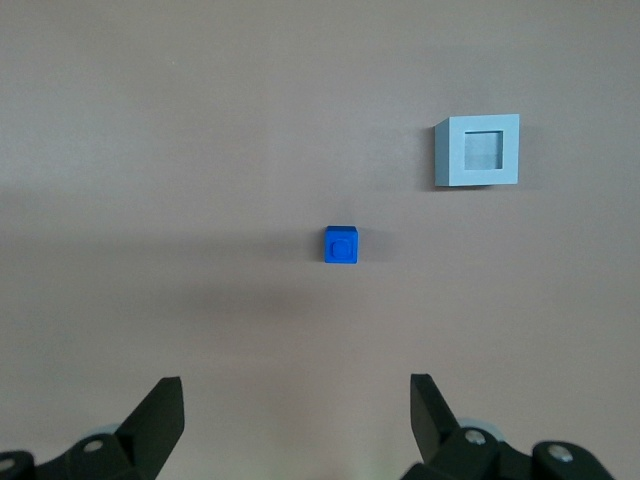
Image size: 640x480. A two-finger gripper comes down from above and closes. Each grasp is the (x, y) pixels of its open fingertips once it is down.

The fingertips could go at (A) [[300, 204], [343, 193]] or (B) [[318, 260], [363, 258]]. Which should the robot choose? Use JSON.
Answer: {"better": "B", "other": "misses"}

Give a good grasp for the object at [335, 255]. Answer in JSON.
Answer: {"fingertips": [[318, 244], [364, 245]]}

